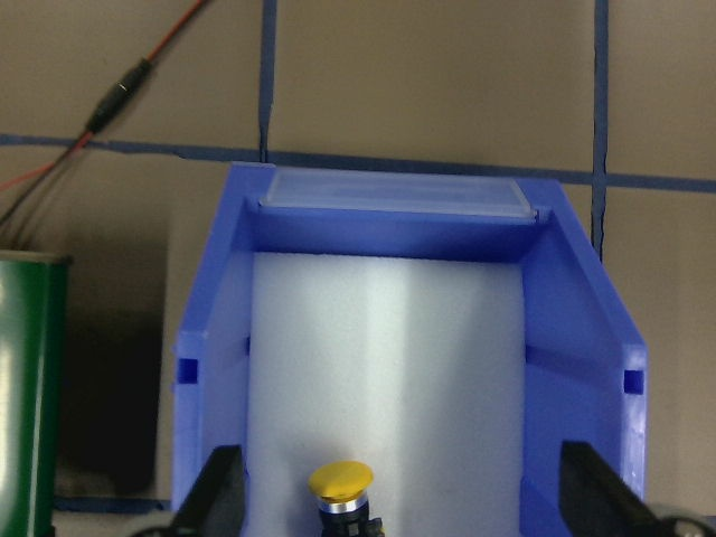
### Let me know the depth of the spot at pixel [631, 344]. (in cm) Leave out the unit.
23

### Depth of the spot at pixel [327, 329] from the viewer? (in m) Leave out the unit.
0.32

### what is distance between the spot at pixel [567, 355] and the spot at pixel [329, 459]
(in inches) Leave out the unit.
6

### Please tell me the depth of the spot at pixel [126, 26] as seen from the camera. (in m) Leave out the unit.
0.36

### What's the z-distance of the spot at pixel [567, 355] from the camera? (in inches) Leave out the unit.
11

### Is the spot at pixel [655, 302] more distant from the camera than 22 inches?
no

